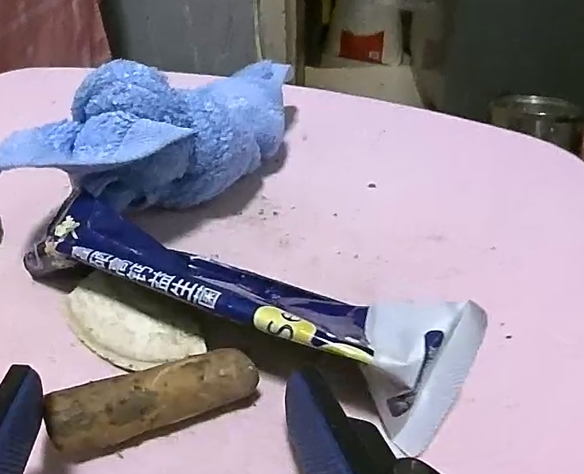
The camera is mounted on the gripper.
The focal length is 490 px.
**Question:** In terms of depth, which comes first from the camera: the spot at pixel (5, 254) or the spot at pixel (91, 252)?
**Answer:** the spot at pixel (91, 252)

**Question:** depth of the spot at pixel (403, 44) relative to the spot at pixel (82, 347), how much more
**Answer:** 1394 millimetres

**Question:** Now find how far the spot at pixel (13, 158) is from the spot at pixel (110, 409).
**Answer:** 89 millimetres

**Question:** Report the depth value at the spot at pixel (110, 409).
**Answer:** 114 millimetres

